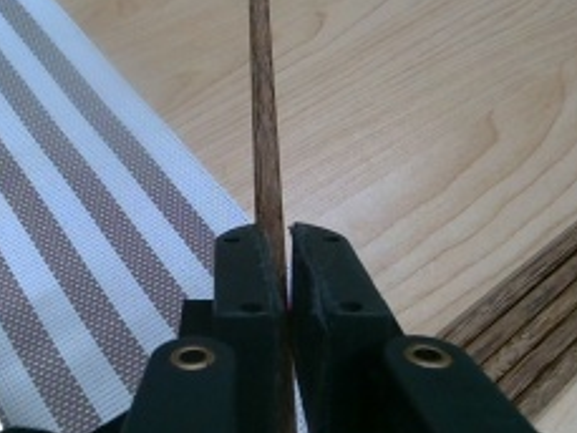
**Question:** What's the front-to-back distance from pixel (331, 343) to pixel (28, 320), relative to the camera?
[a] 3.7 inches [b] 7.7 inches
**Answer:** [a]

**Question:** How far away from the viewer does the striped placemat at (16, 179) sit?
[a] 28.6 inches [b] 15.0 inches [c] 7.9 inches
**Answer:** [c]

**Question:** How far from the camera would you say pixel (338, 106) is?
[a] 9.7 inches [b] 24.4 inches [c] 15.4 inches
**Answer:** [a]

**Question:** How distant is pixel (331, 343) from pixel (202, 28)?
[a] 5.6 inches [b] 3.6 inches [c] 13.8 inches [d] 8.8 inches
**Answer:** [d]

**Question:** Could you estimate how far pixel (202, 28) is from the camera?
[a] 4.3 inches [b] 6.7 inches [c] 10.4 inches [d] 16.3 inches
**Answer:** [c]

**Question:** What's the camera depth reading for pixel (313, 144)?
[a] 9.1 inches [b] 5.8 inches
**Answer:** [a]

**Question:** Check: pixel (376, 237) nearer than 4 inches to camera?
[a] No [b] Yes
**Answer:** [a]

